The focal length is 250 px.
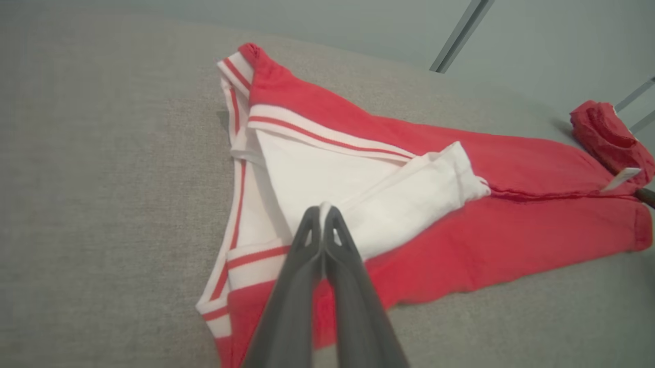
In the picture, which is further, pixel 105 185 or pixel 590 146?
pixel 590 146

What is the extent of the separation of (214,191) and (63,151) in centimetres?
8.7

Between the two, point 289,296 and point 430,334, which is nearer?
point 289,296

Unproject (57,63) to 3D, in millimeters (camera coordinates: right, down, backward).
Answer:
(-202, -98, -174)

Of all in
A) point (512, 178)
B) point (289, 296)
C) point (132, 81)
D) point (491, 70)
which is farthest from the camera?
point (491, 70)

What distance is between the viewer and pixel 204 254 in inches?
4.99

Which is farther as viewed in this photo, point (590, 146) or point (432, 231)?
point (590, 146)

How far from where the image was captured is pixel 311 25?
55.7 centimetres

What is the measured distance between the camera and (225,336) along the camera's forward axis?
0.356ft

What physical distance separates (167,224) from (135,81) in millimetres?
131

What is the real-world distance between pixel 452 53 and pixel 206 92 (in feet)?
2.45

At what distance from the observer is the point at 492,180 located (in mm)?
214

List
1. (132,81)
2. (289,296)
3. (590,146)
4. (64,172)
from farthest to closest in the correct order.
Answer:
1. (590,146)
2. (132,81)
3. (64,172)
4. (289,296)

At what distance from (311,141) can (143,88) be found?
0.462 ft

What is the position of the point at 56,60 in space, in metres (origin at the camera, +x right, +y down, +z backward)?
(-0.205, -0.101, -0.175)

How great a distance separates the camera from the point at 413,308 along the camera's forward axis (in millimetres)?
146

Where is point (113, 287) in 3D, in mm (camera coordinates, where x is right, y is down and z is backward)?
(-95, 42, -107)

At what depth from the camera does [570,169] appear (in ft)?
0.90

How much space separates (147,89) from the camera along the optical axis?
0.595 ft

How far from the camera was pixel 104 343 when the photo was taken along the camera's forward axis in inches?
3.79

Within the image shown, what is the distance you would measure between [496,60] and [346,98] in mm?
773

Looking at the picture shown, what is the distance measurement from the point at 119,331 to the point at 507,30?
0.98 metres

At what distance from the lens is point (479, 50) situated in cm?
71.3
